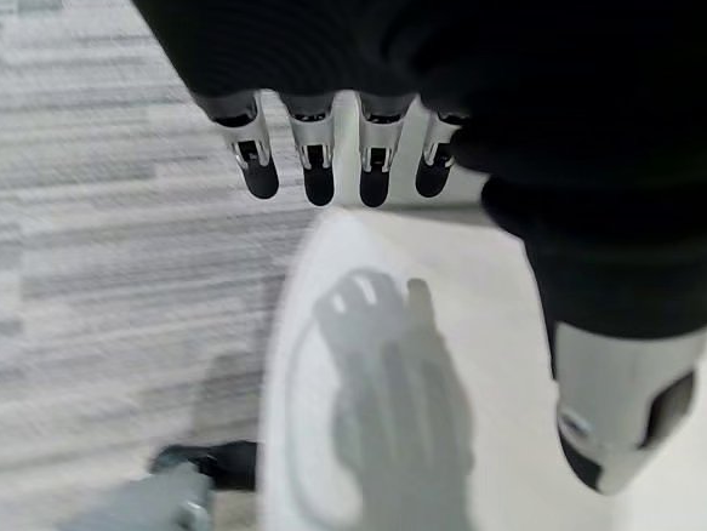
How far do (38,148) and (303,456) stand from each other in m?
0.714

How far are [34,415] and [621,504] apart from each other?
0.745m

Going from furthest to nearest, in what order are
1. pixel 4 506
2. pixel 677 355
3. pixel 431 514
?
pixel 4 506
pixel 431 514
pixel 677 355

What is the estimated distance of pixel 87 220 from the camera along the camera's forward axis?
64.8cm

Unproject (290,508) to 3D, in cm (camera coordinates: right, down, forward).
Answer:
(-4.1, 16.0, 24.4)

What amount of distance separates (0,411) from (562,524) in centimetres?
74.6

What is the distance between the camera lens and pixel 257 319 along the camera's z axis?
2.140ft

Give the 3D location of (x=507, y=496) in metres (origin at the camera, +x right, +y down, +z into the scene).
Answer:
(0.098, 0.148, 0.232)

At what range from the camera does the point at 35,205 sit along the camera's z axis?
643 millimetres

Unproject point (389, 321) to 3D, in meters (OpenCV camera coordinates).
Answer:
(0.025, 0.039, 0.255)

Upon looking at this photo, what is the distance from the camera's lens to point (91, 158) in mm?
670

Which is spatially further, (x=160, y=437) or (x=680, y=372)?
(x=160, y=437)

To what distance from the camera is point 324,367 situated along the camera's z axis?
25.6cm

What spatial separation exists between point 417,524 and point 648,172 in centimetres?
24.8

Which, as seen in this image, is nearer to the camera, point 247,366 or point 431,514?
point 431,514

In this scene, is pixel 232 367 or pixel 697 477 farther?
pixel 232 367

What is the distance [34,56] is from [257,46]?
34.53 inches

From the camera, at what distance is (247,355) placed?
63.9 centimetres

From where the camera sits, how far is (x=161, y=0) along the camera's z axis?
65 mm

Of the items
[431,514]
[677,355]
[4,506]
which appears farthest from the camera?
[4,506]

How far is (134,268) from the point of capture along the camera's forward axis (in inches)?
25.28

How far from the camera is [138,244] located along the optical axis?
65.1cm

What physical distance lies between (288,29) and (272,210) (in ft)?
2.107
